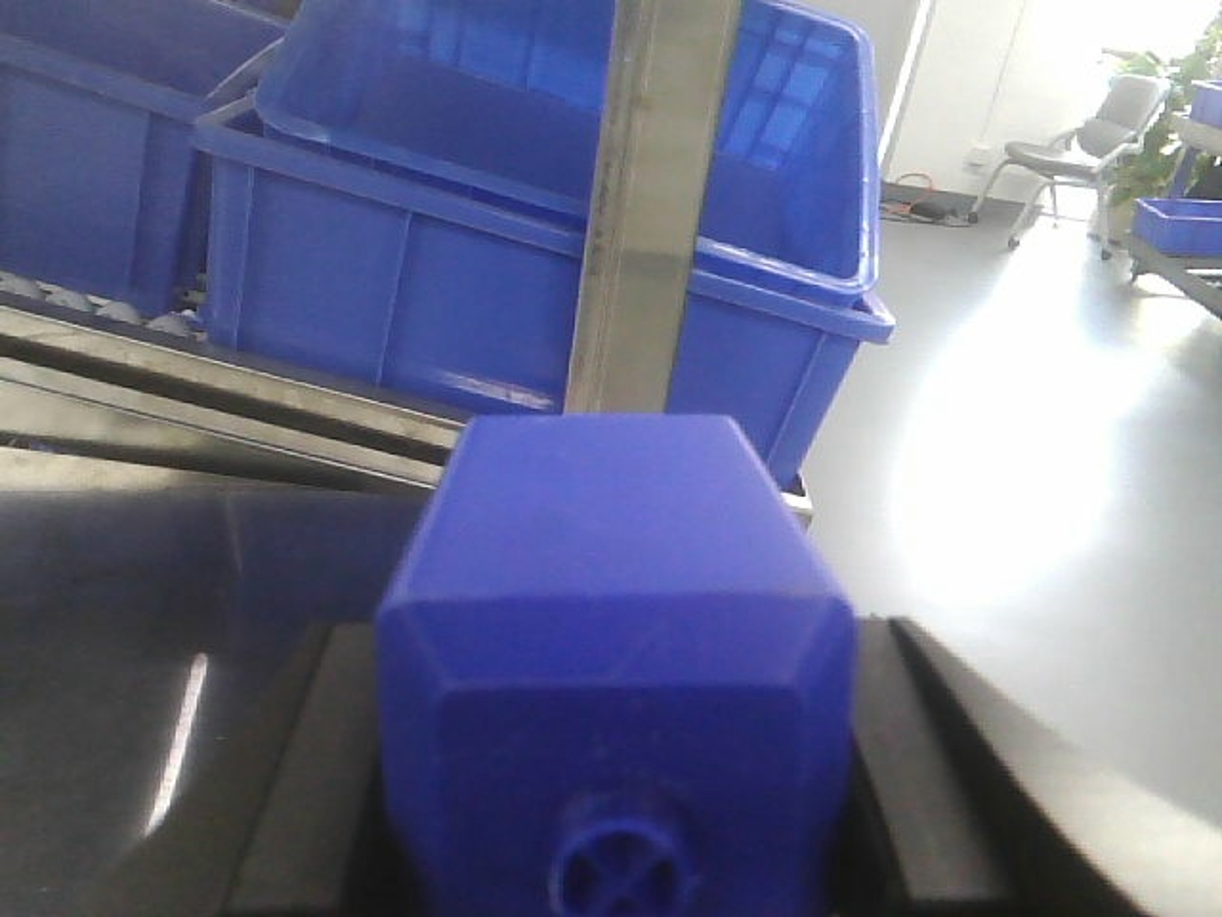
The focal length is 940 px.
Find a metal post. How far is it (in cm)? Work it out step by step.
Location: (673, 48)
Edge pixels: (592, 197), (700, 211)
Apparent span = sqrt((700 - 592)**2 + (211 - 197)**2) = 109 px
Physical span ~ 6.2 cm
Distance = focal length * physical span / apparent span = 940 * 6.2 / 109 = 53.5 cm
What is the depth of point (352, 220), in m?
0.618
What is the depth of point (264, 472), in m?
0.632
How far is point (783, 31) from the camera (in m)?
0.830
